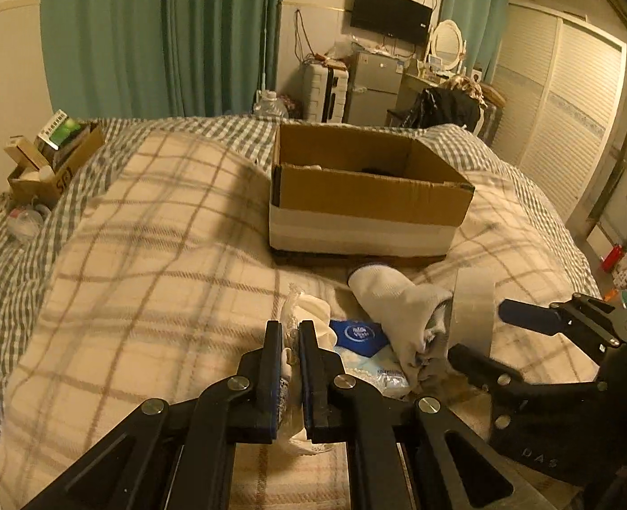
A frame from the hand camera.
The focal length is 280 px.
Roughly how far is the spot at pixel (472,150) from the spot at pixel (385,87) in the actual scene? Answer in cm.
172.7 cm.
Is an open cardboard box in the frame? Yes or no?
Yes.
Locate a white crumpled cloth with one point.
(310,311)
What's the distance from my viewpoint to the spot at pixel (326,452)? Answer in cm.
13.0 cm.
